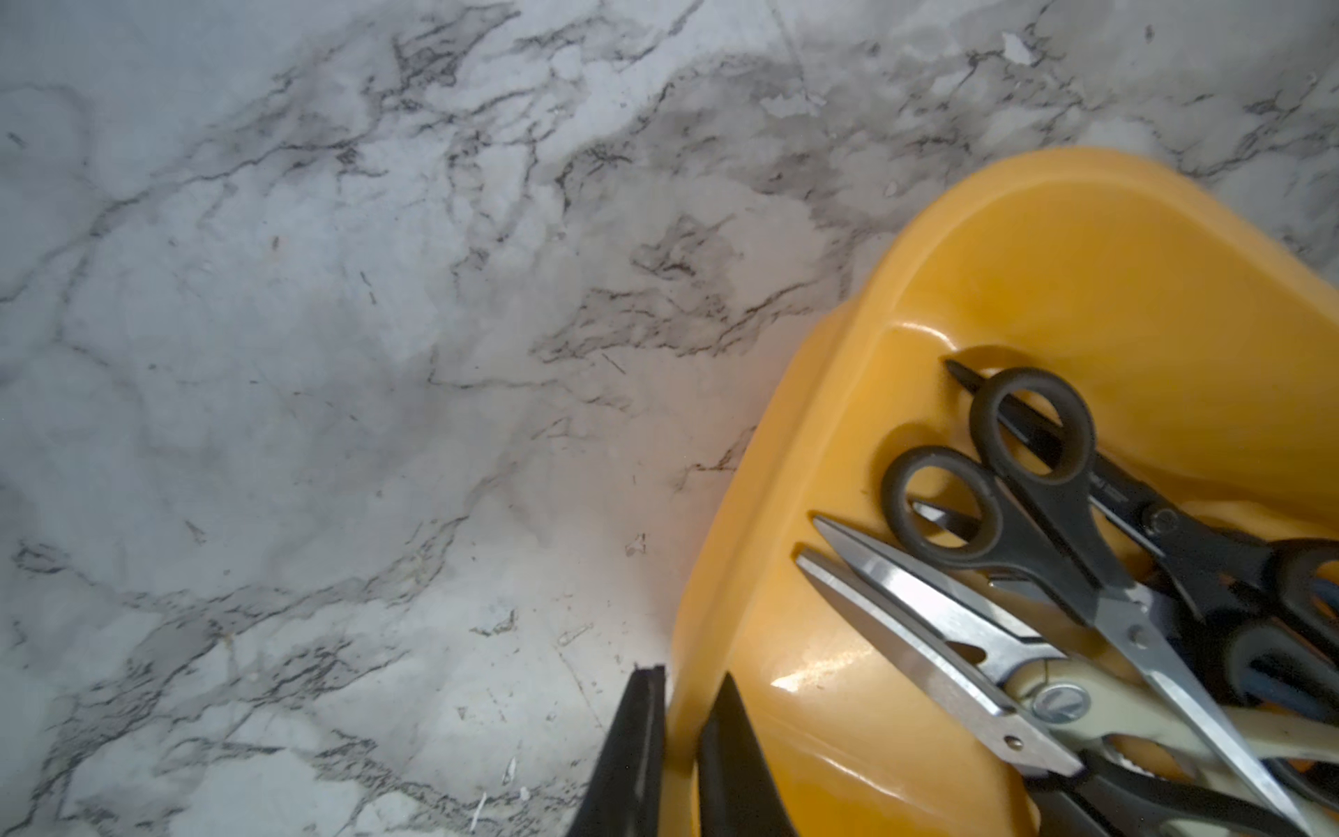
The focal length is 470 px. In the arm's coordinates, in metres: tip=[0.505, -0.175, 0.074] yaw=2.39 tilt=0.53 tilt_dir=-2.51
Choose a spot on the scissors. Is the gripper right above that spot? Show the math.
Scissors: at (1048, 545)
Going straight down, the gripper lands at: (658, 605)
Offset right in the image: about 0.109 m
Offset up in the image: about 0.020 m
Image right, in the arm's axes = (cos(yaw), sin(yaw)) = (cos(2.39), sin(2.39)) = (-0.731, 0.683)
Image up, in the arm's axes = (-sin(yaw), cos(yaw)) = (-0.683, -0.731)
Move = offset right * image right + offset up * image up = 0.109 * (-0.731, 0.683) + 0.020 * (-0.683, -0.731) = (-0.093, 0.060) m
Target = tip + move = (0.505, -0.175) + (-0.093, 0.060) = (0.412, -0.115) m
Distance to move = sqrt((-0.093)^2 + 0.060^2) = 0.111 m
Lined up (within 0.02 m)? 0.111 >= 0.02, so no
